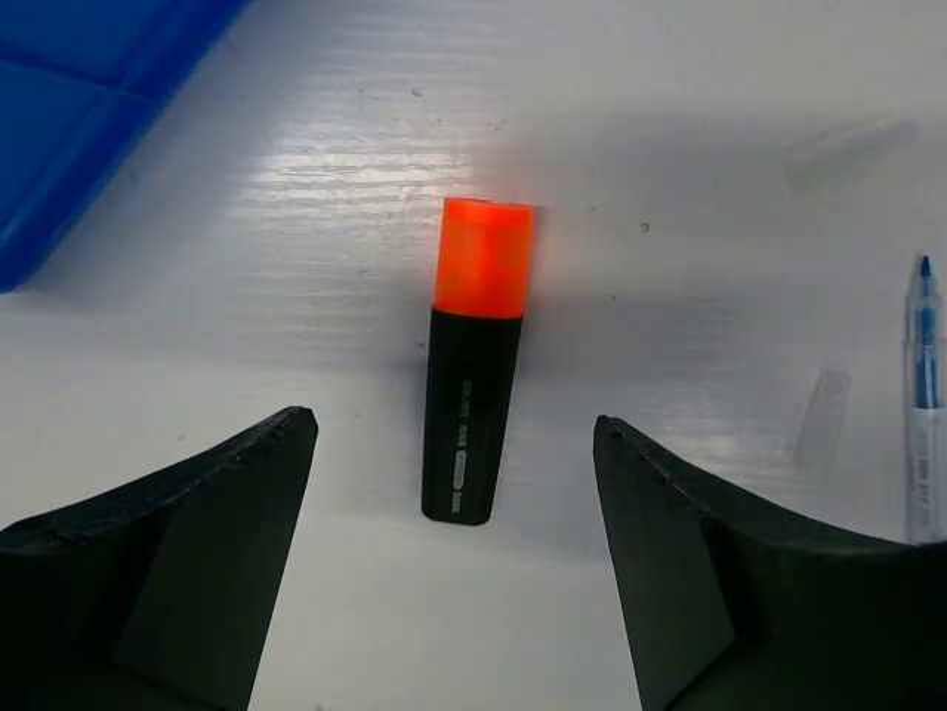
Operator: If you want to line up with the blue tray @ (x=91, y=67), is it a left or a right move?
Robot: left
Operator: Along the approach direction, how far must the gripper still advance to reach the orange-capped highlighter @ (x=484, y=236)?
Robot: about 2.0 inches
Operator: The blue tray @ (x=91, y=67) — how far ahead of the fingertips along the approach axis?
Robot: about 2.4 inches
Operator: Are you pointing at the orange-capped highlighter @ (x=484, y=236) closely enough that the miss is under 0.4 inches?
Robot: no
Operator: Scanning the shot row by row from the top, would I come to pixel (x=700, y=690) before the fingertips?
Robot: no
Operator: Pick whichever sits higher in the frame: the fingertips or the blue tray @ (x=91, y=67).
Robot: the blue tray @ (x=91, y=67)
